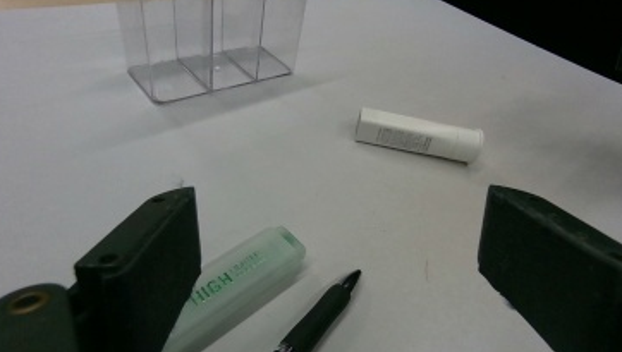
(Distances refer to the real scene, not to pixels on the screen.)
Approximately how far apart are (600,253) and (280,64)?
0.283 meters

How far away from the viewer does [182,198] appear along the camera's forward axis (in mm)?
87

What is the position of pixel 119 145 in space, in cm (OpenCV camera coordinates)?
(-11.7, -1.9, 22.8)

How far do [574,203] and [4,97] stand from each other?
40.0 cm

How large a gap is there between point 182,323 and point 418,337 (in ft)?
0.343

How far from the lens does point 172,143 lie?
0.781 feet

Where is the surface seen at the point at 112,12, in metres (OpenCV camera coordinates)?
(-0.192, -0.158, 0.360)

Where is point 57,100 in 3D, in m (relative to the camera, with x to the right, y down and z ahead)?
(-0.170, -0.051, 0.249)

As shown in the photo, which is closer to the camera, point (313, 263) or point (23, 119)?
point (313, 263)

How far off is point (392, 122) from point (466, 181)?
6.7 cm

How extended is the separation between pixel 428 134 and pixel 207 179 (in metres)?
0.154

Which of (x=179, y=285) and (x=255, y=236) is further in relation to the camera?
(x=255, y=236)

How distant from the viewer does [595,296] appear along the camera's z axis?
2.58 inches

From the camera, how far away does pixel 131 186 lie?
8.09 inches

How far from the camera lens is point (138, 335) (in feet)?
0.215

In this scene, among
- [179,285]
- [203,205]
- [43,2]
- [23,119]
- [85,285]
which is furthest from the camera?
[43,2]

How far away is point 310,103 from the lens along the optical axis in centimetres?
30.4

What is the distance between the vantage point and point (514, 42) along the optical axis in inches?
20.64

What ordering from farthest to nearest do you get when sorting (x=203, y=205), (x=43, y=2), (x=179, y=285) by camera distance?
1. (x=43, y=2)
2. (x=203, y=205)
3. (x=179, y=285)

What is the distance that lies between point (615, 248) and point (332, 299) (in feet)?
0.392

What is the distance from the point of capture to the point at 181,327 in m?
0.143

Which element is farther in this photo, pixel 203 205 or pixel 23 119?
pixel 23 119

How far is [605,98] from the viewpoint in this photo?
432mm
